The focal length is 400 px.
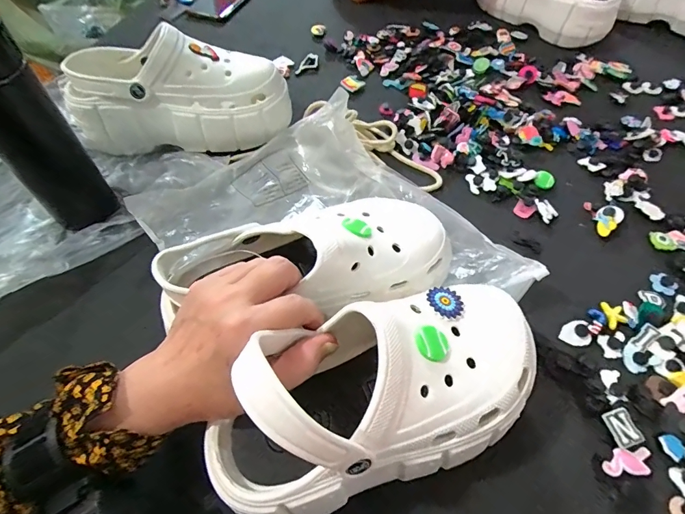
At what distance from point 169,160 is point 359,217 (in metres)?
0.28

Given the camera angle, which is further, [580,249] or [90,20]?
[90,20]

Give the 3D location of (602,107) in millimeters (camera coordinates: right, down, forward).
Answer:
(362, -209, 555)

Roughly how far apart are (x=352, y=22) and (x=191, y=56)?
414 mm

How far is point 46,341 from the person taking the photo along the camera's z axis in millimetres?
379

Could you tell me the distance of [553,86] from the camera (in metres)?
0.58

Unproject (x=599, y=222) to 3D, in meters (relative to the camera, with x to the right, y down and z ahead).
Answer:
(0.281, -0.038, 0.434)

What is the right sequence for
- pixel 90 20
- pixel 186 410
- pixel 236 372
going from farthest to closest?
pixel 90 20, pixel 186 410, pixel 236 372

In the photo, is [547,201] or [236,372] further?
[547,201]

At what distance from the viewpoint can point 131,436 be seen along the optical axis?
0.23m

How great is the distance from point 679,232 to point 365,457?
16.63 inches

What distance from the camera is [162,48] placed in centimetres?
42.2

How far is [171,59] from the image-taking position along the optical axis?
42.4 centimetres

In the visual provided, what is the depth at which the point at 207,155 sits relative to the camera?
48.6 centimetres

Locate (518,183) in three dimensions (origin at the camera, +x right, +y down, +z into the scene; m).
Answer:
(0.207, -0.087, 0.468)

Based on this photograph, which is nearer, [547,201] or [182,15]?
[547,201]

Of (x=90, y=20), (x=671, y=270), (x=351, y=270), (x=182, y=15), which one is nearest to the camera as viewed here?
(x=351, y=270)

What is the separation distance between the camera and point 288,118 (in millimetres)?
501

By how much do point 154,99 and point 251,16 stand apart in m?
0.34

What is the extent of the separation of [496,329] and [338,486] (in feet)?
0.48

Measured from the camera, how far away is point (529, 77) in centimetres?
58.5

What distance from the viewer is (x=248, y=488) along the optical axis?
0.767ft

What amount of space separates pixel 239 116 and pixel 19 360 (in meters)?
0.33
